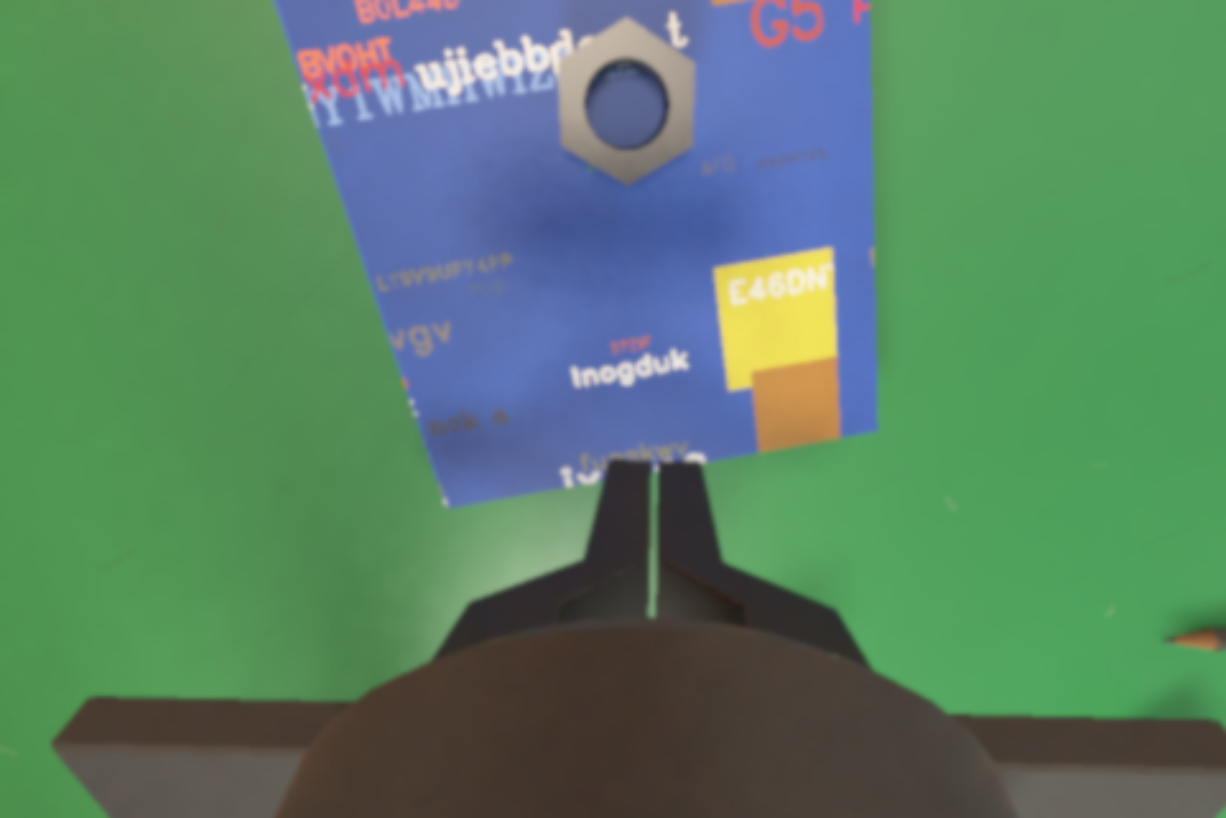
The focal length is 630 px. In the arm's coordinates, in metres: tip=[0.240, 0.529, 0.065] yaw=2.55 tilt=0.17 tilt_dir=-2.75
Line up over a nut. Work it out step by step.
Nut: at (674, 80)
Spot straight below the gripper: (630, 340)
Gap right in the picture ~ 0.009 m
Gap up in the picture ~ 0.071 m
Picture right, in the arm's axes = (cos(yaw), sin(yaw)) = (cos(2.55), sin(2.55)) = (-0.830, 0.558)
Picture up, in the arm's axes = (-sin(yaw), cos(yaw)) = (-0.558, -0.830)
Move = gap right * picture right + gap up * picture up = 0.009 * (-0.830, 0.558) + 0.071 * (-0.558, -0.830) = (-0.047, -0.054) m
New position = tip + move = (0.240, 0.529) + (-0.047, -0.054) = (0.193, 0.475) m
Length of the move = sqrt((-0.047)**2 + (-0.054)**2) = 0.072 m
Lined up before the move (within 0.02 m)? 0.072 >= 0.02, so no
